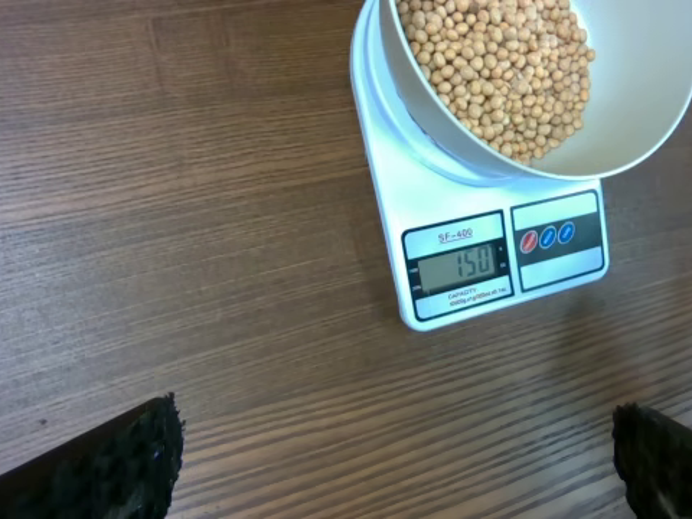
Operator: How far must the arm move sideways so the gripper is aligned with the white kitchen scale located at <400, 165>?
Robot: left by 0.5 cm
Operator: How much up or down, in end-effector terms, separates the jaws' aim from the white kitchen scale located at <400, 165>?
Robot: up by 0.4 cm
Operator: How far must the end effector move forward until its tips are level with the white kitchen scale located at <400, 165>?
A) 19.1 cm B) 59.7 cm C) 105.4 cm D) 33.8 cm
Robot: A
